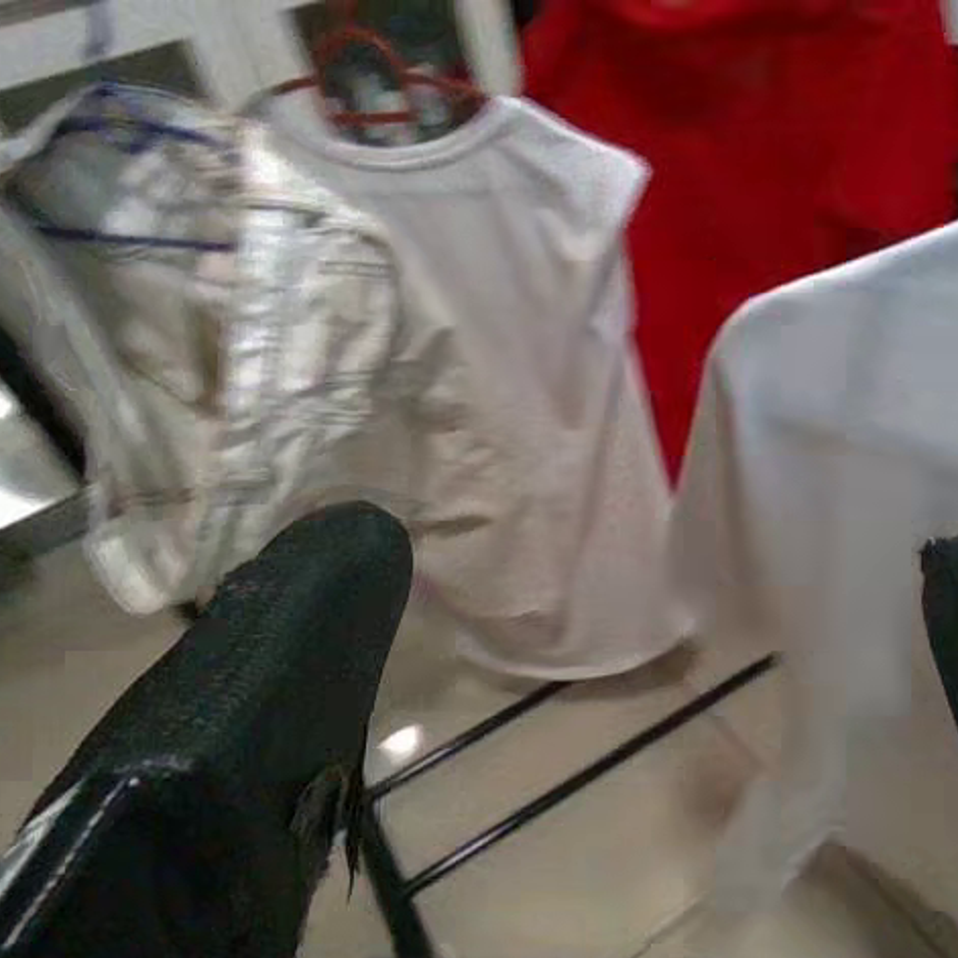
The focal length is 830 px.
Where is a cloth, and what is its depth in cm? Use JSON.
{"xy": [348, 356], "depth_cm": 52.6}
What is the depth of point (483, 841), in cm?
94.5
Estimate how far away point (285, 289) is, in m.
0.499
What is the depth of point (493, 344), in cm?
69.0
